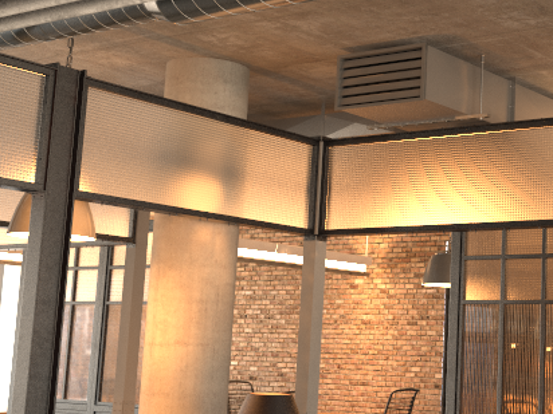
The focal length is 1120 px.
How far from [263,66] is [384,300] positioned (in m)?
6.18

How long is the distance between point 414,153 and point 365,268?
6115mm

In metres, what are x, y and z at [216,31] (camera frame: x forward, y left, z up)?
(6.19, 0.30, 0.95)

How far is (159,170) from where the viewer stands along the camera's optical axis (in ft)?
20.3

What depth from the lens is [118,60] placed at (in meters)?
7.00

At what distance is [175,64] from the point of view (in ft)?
22.4

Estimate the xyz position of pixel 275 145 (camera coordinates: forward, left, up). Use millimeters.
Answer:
(6881, -16, 376)

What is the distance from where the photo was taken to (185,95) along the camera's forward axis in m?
6.76

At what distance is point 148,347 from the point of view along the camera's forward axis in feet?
21.9

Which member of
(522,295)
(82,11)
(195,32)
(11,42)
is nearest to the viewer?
(82,11)

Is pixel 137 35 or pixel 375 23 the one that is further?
pixel 137 35

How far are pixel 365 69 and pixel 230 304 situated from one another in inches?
63.8

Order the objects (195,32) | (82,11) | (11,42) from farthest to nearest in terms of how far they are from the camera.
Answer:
(195,32)
(11,42)
(82,11)

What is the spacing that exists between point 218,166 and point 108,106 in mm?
813

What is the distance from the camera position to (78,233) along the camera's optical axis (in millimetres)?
6045

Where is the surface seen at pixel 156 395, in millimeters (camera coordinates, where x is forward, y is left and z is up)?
(6561, 636, -1060)

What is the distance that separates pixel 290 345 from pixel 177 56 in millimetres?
7159

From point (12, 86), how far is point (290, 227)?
2.00 m

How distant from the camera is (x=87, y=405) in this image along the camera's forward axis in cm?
990

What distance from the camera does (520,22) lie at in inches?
219

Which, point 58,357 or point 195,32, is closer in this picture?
point 58,357

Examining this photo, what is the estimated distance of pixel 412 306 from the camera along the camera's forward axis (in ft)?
40.5

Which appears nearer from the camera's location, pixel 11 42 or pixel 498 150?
pixel 11 42
